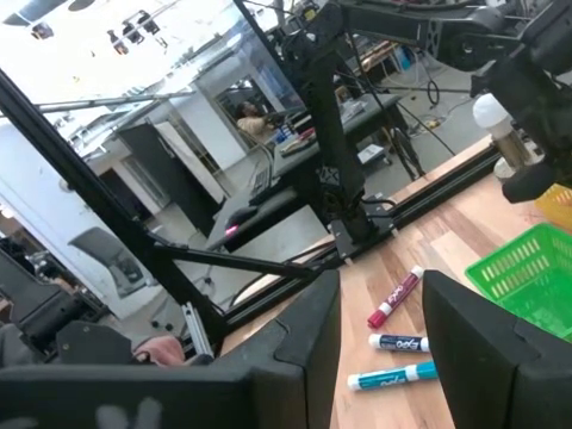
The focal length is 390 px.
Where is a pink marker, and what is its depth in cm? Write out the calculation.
Location: (375, 321)
Edges: (370, 327), (422, 268)
Span in the image = √((422 − 370)² + (327 − 268)²) = 79 px
True span ≈ 12.2 cm
Depth = focal length × true span / span in the image = 390 × 12.2 / 79 = 60.2 cm
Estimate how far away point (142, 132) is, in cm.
373.0
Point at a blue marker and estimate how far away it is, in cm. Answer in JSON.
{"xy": [362, 381], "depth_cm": 46.7}
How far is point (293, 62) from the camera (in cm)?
56.9
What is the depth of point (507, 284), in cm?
46.7
